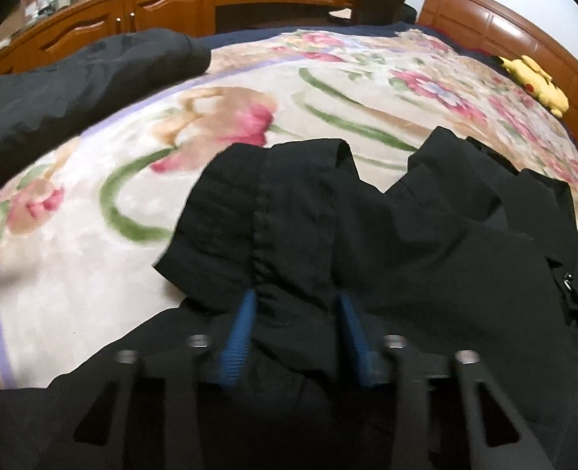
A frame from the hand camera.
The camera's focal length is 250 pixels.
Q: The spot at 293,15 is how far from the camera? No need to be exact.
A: 39 in
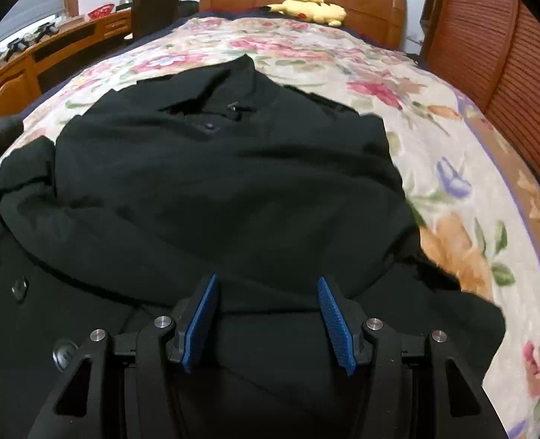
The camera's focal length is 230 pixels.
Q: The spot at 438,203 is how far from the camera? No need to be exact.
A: 8 in
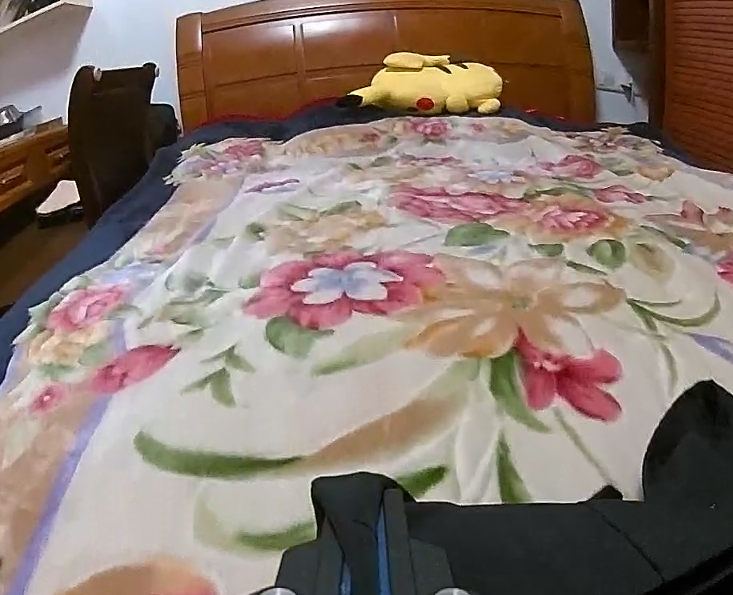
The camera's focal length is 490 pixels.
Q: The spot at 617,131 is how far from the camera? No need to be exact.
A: 55 in
